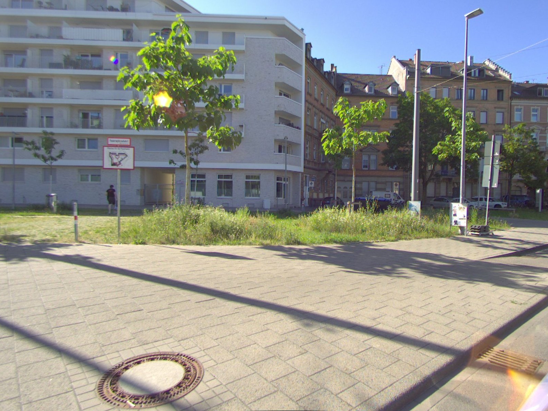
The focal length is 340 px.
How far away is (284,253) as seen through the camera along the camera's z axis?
7787mm

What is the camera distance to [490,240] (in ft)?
37.3

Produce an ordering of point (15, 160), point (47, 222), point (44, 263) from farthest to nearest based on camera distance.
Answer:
1. point (15, 160)
2. point (47, 222)
3. point (44, 263)

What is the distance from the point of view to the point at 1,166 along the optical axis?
3513 centimetres

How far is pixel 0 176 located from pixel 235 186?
23275 mm

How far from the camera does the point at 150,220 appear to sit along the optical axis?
37.3 feet

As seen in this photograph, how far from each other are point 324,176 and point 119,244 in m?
35.9

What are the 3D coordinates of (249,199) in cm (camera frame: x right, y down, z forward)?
(-245, -63, 3472)

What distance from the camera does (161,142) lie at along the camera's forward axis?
34410 mm

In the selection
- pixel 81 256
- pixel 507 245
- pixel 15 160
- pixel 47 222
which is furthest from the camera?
pixel 15 160

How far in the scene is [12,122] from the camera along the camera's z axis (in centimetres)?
3387

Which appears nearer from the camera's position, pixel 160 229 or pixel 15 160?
pixel 160 229

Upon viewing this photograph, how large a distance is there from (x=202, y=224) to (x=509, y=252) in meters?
8.90

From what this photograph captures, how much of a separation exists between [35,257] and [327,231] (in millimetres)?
8037

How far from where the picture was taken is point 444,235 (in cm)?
1222

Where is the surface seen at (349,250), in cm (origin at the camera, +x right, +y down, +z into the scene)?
(188, 107, 835)

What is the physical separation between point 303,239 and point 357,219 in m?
4.24

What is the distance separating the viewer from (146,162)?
112ft

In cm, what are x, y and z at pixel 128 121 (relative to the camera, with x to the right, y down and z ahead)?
(-466, -261, 1113)

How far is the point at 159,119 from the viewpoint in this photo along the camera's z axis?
9397 millimetres

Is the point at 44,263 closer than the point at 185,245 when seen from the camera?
Yes

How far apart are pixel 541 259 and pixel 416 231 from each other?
3.89 m

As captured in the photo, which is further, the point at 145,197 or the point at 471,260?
the point at 145,197
